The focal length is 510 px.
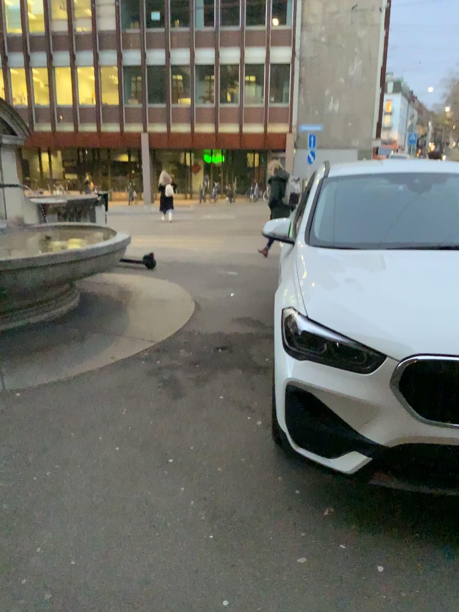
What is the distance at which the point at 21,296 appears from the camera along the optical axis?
438cm

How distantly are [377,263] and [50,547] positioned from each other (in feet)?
6.58

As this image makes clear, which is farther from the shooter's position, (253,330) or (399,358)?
(253,330)

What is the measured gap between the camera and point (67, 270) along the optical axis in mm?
4539

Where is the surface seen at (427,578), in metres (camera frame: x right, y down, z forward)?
(0.74, 1.04, 1.89)

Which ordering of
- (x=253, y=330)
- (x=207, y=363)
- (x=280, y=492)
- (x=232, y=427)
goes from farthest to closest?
(x=253, y=330) > (x=207, y=363) > (x=232, y=427) > (x=280, y=492)

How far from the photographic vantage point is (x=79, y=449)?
274 centimetres

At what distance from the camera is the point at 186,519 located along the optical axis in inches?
86.7

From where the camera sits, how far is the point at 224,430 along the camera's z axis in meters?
2.97

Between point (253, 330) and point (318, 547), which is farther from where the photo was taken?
point (253, 330)

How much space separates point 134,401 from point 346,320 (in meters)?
1.71

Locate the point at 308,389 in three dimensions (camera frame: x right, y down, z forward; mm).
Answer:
(342, 387, 2184)

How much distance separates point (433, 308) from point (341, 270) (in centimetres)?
58

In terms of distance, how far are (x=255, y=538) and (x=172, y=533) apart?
0.35 m

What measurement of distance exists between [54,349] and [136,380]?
0.97 meters

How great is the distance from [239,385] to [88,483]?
1397 millimetres

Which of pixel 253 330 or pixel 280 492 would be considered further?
pixel 253 330

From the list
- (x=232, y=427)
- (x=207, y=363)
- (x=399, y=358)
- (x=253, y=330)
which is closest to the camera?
(x=399, y=358)

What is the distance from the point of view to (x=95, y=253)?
479 cm

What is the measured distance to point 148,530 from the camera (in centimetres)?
213

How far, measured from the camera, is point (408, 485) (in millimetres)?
2057

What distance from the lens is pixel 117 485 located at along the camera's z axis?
243 centimetres

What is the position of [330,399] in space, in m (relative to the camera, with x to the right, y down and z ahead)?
(0.42, 0.42, 2.13)
